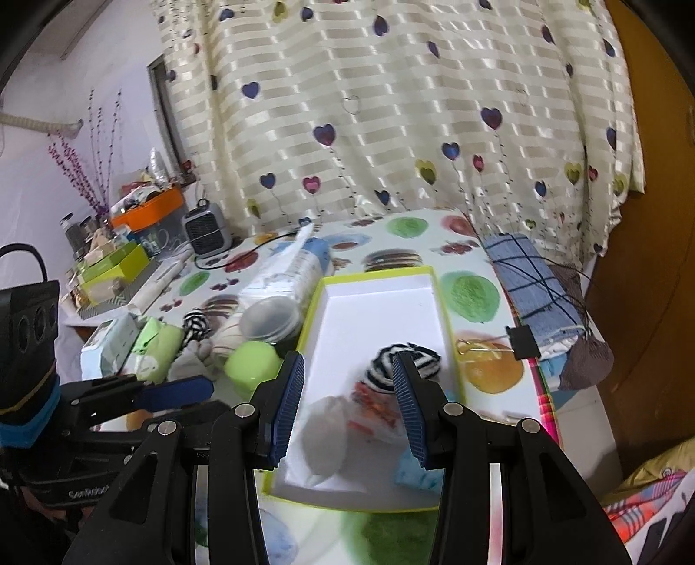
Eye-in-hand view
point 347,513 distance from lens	153 millimetres
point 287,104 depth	567 millimetres
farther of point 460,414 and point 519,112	point 519,112
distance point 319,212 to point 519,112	638 millimetres
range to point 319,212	726 millimetres
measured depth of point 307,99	562 millimetres
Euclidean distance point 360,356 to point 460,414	215 millimetres
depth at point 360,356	284 millimetres
